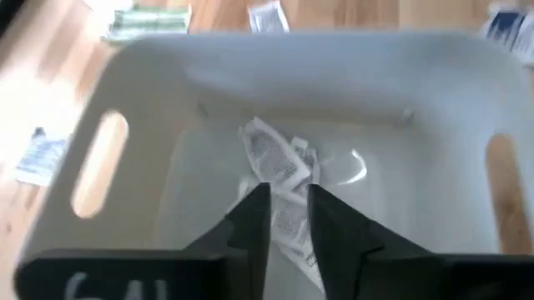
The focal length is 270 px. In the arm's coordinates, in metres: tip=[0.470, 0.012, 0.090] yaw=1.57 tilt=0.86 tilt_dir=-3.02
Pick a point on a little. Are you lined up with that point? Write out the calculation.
Little: at (287, 196)
Spot straight below the gripper: (300, 232)
Error right in the picture ≈ -0.007 m
Error up in the picture ≈ 0.023 m
Picture right, in the arm's axes = (cos(yaw), sin(yaw)) = (cos(1.57), sin(1.57)) = (0.001, 1.000)
Picture up, in the arm's axes = (-sin(yaw), cos(yaw)) = (-1.000, 0.001)
Move = error right · picture right + error up · picture up = -0.007 · (0.001, 1.000) + 0.023 · (-1.000, 0.001) = (-0.023, -0.007) m
New position = tip + move = (0.470, 0.012) + (-0.023, -0.007) = (0.447, 0.005) m
Length of the move = √((-0.023)² + (-0.007)²) = 0.024 m
Lined up (within 0.02 m)? 0.024 ≥ 0.02, so no
